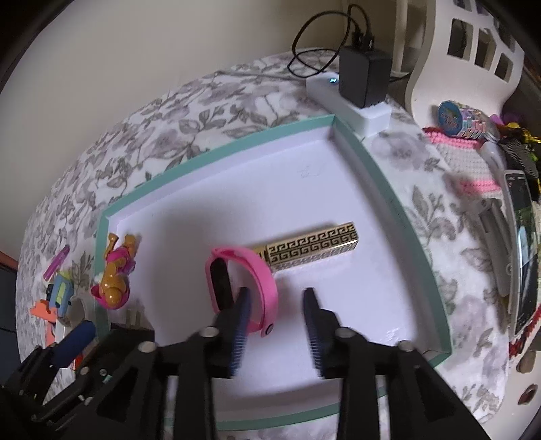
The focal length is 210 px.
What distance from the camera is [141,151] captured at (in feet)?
0.859

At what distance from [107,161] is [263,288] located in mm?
400

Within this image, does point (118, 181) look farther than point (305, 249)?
Yes

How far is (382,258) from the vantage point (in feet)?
0.490

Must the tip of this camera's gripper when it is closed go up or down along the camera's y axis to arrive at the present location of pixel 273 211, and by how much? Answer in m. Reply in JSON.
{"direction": "up", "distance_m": 0.060}

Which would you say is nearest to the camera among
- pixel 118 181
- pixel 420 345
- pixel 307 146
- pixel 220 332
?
pixel 220 332

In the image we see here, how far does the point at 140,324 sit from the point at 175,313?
0.049 m

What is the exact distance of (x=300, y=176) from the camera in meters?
0.188

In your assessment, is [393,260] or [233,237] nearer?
[393,260]

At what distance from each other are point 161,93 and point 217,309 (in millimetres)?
485

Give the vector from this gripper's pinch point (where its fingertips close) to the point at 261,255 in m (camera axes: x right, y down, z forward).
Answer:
(-0.010, -0.025, 0.016)

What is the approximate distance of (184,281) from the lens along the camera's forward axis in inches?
6.73

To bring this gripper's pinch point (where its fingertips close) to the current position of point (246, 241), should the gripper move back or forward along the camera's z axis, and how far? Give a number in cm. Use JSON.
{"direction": "forward", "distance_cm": 4.5}

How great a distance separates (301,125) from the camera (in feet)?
0.595

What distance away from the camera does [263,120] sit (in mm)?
230

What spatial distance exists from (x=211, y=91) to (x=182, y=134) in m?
0.116

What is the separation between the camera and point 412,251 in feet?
0.426

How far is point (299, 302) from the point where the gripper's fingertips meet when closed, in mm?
29

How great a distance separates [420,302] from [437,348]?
4.2 cm

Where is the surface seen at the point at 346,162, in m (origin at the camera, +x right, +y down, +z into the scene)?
(0.070, -0.074, 0.185)

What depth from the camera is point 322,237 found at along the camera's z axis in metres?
0.141

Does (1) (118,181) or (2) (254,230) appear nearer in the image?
(2) (254,230)

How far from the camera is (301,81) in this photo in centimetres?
25.3

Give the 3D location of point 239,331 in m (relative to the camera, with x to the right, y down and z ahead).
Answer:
(-0.015, 0.040, 0.083)

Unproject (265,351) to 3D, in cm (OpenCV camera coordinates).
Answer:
(-0.6, 8.5, 14.1)

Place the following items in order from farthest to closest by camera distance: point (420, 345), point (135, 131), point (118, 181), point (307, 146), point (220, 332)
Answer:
point (135, 131) > point (118, 181) > point (307, 146) > point (420, 345) > point (220, 332)

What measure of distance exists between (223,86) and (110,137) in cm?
29.7
